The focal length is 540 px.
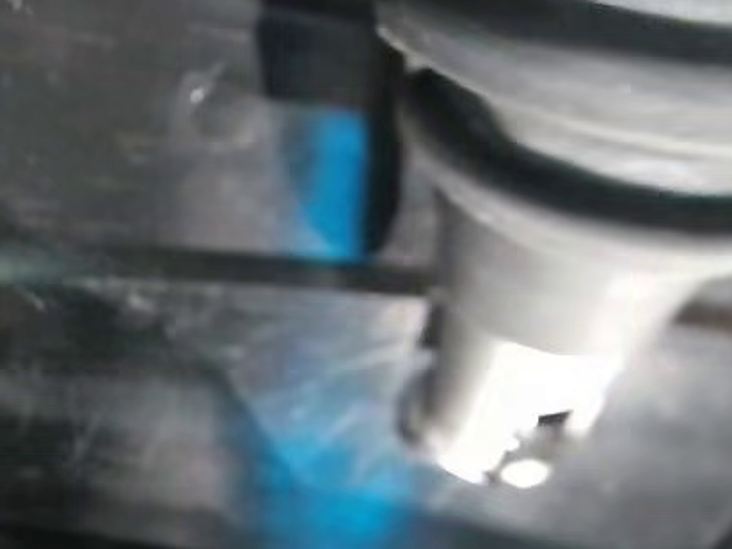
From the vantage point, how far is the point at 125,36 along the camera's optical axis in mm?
80

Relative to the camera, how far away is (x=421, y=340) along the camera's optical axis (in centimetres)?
11.2

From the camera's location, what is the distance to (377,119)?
0.09 meters

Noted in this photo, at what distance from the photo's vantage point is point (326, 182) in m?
0.10

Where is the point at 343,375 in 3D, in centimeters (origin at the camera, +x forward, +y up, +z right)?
(11.6, -2.1, -0.5)

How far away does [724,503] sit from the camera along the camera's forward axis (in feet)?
0.47

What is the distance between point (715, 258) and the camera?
0.07m

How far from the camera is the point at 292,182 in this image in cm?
9.5

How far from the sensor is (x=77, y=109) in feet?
0.28

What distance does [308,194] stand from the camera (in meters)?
0.10
